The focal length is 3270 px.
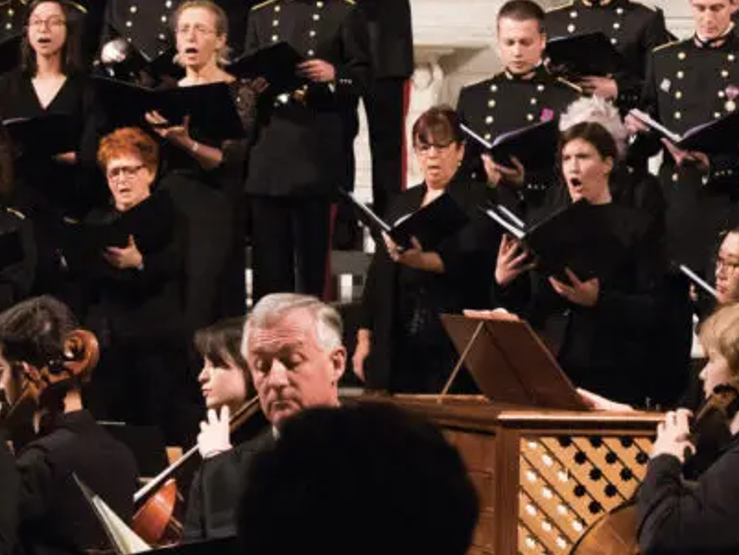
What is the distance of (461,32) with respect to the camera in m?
12.5

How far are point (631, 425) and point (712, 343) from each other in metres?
1.13

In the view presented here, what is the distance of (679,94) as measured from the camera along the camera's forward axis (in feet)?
28.8

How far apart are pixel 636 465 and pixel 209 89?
2.72 metres

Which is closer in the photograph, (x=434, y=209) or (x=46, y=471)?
(x=46, y=471)

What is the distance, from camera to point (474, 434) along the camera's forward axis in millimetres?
6459

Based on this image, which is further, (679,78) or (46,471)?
(679,78)

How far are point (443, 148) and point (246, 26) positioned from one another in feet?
4.30

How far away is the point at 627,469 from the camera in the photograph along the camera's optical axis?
21.1 ft

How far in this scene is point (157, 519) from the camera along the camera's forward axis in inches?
244

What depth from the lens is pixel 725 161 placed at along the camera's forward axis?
855cm

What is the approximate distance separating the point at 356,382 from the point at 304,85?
88 centimetres

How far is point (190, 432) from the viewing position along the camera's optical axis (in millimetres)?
8667

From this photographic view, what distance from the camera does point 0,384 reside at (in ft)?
19.8

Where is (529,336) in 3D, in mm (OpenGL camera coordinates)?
(319, -117, -6507)

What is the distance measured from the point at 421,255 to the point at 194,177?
0.84 meters

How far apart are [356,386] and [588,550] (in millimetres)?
3151

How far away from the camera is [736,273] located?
718cm

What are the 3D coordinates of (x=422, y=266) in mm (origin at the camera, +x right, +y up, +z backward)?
(140, 29, -8582)

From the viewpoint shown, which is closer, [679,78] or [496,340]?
[496,340]

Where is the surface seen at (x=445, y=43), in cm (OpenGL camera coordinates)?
(29, 89, -1248)
